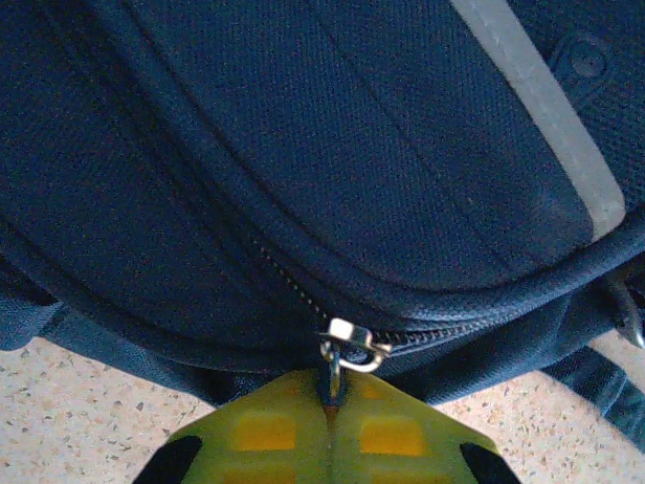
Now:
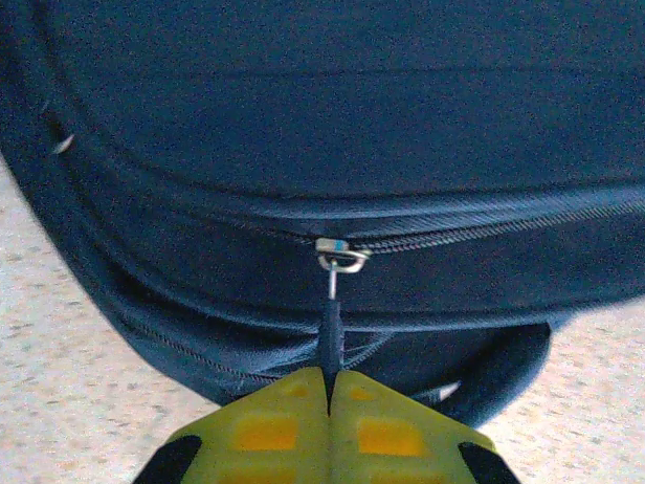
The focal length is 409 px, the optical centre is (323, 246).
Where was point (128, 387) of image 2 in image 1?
[136, 406]
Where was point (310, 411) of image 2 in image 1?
on the gripper
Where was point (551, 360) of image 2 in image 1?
hidden
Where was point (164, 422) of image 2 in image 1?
hidden
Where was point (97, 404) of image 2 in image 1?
[98, 424]
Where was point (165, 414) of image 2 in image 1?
hidden
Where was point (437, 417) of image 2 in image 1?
on the gripper
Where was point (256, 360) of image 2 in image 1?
hidden
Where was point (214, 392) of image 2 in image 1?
hidden
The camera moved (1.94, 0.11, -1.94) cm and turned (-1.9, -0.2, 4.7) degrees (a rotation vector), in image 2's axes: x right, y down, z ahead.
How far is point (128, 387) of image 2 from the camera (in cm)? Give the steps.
Same point in image 1: (136, 406)
Lens distortion: small
With the camera's turn undone = (136, 406) rotated by (1.9, 0.2, -4.7) degrees = (153, 405)
Shift in x = 153 − 128 = 25 px
Pixels from centre = 153 − 323 = -170 px
Depth = (focal length × move right − pixels from centre × move ahead) ÷ shift = (409 × 1.94 − (-170) × (-1.94)) ÷ 25 = (793.46 − 329.8) ÷ 25 = 463.66 ÷ 25 = 18.5 cm
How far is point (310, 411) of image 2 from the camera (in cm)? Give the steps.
Same point in image 1: it moves with the camera, so can't triangulate
Estimated depth ≈ 7.3 cm
